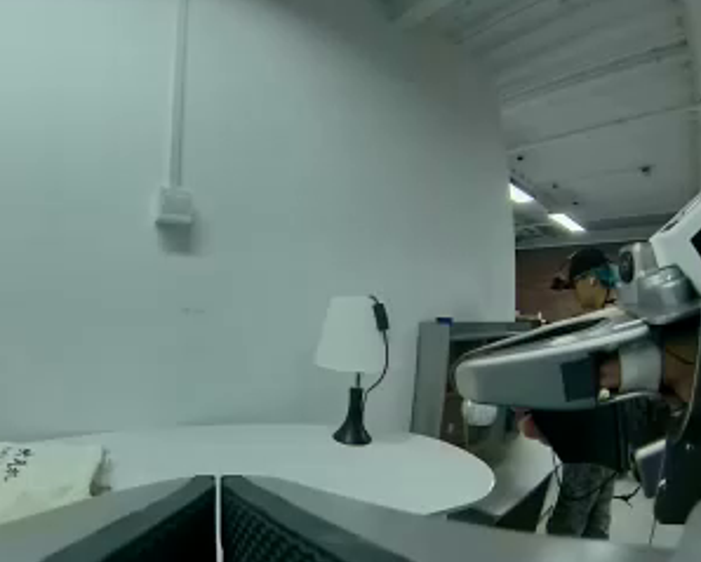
- Does the point at pixel [8, 483] lie beyond 12 centimeters of the camera? Answer yes or no.
- yes
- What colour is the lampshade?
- White
- Find the distance between pixel [318, 69] and the camera. In centimeters, please.
- 119.7 centimeters
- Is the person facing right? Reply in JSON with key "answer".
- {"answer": "no"}
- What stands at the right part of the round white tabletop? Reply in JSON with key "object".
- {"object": "lamp"}
- From this vantage point, how far off is pixel [59, 549] (centimeters)?
- 4.1 centimeters
